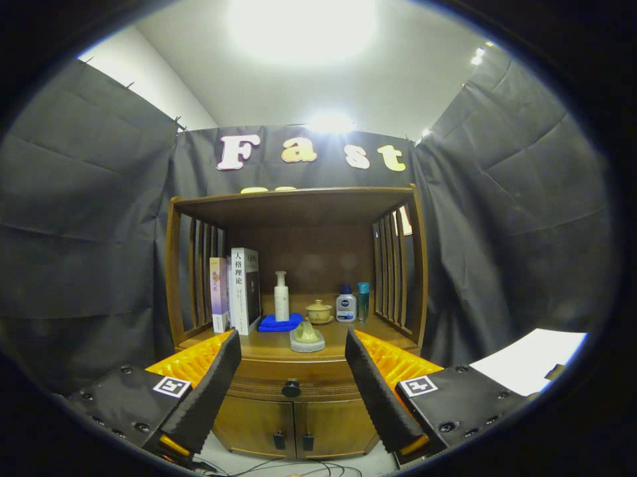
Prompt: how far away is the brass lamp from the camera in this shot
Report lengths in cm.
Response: not in this picture

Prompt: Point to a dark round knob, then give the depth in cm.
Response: (x=290, y=388), 29.9 centimeters

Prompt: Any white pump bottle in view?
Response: yep

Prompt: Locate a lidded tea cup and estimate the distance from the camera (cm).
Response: (x=318, y=312), 60.3 centimeters

